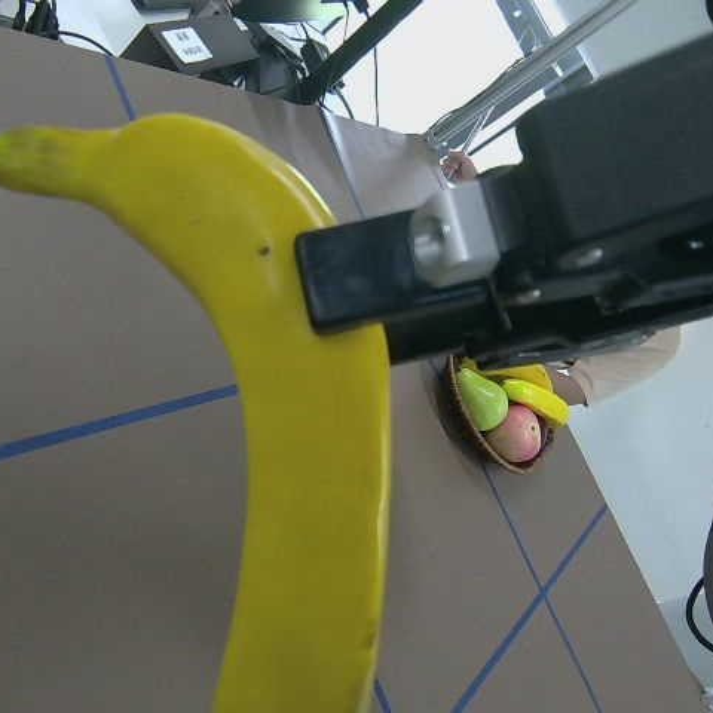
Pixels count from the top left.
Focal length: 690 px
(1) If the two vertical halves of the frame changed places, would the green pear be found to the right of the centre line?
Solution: No
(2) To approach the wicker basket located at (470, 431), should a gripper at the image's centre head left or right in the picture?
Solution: Right
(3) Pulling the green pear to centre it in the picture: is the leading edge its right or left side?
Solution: Left
